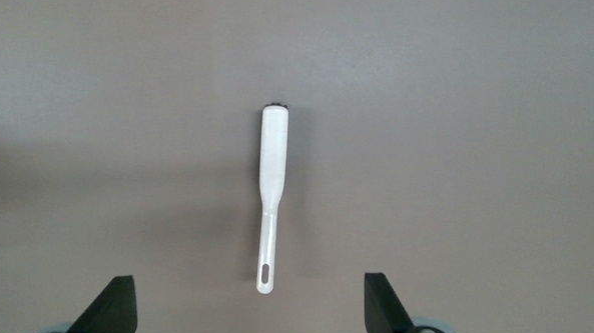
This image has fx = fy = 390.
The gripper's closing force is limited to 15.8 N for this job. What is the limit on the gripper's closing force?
15.8 N
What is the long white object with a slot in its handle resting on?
A plain greyish surface
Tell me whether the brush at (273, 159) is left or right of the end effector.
right
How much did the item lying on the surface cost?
I can't tell its price from the photo.
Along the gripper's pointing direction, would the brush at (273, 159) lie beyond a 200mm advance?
yes
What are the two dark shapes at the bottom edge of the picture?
Probably the gripper's fingers
